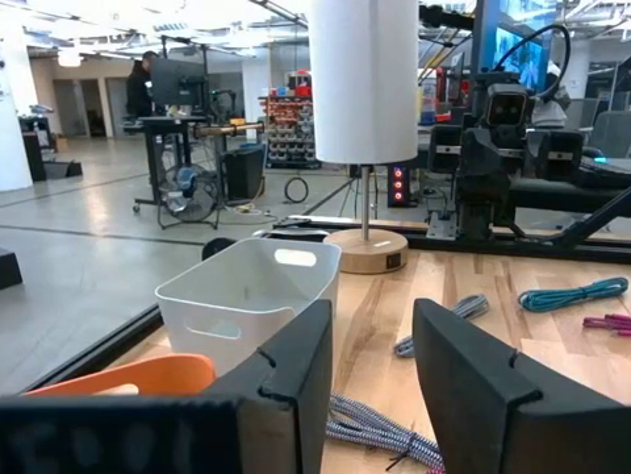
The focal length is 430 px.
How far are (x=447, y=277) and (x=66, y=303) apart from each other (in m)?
2.097

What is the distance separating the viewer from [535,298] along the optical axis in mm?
429

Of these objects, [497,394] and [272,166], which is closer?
[497,394]

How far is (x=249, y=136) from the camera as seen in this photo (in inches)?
156.29

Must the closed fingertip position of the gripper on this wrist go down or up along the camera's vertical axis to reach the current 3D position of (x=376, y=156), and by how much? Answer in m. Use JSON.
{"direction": "up", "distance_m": 0.129}

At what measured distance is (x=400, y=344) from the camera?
37.2 cm

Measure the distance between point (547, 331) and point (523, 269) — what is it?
15.8 centimetres

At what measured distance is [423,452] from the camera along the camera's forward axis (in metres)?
0.268

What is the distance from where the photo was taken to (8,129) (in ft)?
12.628

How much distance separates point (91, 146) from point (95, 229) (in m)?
2.707

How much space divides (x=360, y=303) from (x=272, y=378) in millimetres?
401

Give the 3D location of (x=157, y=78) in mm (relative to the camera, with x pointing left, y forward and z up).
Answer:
(1294, 3555, 1297)

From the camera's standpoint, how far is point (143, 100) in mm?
3824

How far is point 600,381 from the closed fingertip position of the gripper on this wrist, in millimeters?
314

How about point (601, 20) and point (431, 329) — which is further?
point (601, 20)

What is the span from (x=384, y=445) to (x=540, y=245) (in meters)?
0.417

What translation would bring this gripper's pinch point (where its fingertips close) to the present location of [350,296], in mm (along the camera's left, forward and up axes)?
(-25, 367, -46)

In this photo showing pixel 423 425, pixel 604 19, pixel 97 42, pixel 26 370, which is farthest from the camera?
pixel 97 42

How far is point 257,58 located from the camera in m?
4.419

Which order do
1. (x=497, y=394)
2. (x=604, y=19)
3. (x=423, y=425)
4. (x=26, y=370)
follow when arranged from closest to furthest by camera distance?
(x=497, y=394) → (x=423, y=425) → (x=26, y=370) → (x=604, y=19)

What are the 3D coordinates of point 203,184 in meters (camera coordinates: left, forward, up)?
(0.927, 3.582, 0.428)

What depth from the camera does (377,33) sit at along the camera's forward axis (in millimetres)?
527

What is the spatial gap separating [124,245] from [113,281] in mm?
513

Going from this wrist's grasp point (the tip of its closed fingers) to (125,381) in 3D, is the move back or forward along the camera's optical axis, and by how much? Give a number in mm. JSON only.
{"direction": "forward", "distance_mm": 185}

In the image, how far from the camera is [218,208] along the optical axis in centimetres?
337.8

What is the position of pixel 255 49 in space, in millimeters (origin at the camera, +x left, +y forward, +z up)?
(605, 4398, 1911)

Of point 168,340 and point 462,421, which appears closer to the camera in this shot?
point 462,421
